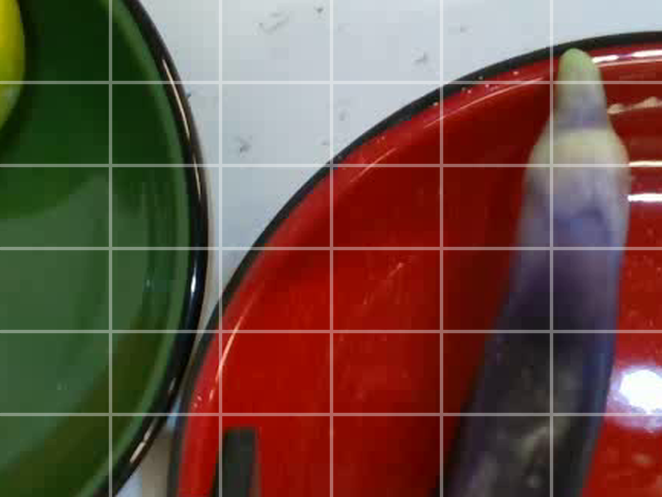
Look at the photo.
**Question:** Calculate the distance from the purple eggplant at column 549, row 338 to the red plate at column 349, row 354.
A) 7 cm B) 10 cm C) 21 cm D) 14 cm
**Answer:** A) 7 cm

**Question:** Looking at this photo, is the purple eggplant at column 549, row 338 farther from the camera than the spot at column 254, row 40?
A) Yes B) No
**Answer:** B) No

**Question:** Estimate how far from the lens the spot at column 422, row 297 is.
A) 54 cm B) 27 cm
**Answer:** B) 27 cm

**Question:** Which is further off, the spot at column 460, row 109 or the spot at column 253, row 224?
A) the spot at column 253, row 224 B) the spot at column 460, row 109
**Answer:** A) the spot at column 253, row 224

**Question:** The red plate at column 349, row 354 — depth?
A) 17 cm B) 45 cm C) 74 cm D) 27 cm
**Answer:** D) 27 cm

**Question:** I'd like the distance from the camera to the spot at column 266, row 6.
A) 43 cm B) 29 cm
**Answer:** B) 29 cm

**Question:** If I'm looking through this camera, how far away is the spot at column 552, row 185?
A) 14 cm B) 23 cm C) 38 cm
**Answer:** B) 23 cm

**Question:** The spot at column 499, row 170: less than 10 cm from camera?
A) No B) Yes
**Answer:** A) No

